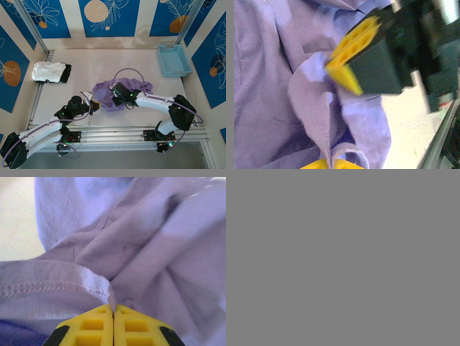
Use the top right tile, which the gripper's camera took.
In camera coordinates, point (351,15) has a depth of 0.288 meters.
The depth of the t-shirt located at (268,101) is 0.181 meters.
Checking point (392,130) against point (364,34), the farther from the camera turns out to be point (392,130).
